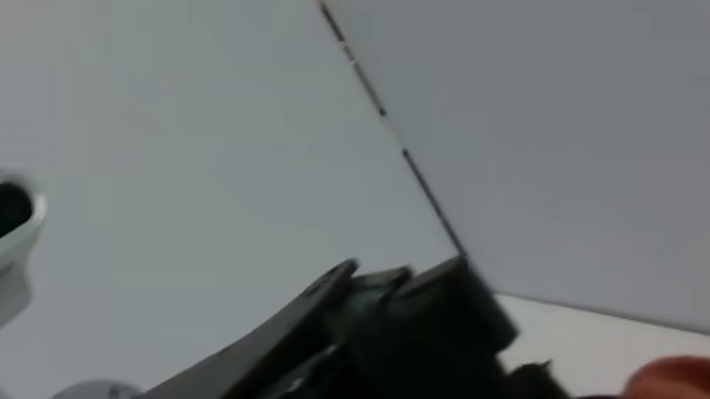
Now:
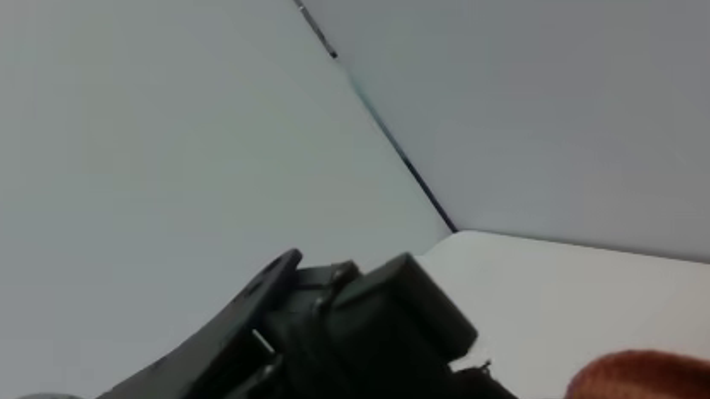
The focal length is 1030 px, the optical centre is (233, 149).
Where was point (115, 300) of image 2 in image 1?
[149, 331]
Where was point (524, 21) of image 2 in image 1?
[572, 91]
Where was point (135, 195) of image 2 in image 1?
[178, 229]
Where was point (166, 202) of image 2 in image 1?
[207, 239]
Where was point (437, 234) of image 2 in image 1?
hidden
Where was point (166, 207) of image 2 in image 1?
[206, 244]
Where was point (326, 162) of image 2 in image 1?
[366, 215]
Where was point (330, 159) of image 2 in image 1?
[369, 212]
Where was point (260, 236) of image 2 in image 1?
[295, 281]
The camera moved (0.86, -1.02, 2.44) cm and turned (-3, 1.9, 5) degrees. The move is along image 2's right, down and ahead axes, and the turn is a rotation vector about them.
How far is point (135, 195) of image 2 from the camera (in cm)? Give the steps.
Same point in image 1: (178, 229)
Lens distortion: small
Corrected for the turn = (178, 229) rotated by (3, -1.9, -5) degrees = (149, 181)
Parallax in x = 149 − 135 = 14 px
Pixels from centre = 149 − 233 = -84 px
Depth = (focal length × move right − pixels from centre × move ahead) ÷ parallax = (1030 × 0.86 − (-84) × 2.44) ÷ 14 = (885.8 − (-204.96)) ÷ 14 = 1090.76 ÷ 14 = 77.9 cm
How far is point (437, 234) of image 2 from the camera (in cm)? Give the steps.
Same point in image 1: hidden, so can't triangulate
Depth ≈ 87.0 cm
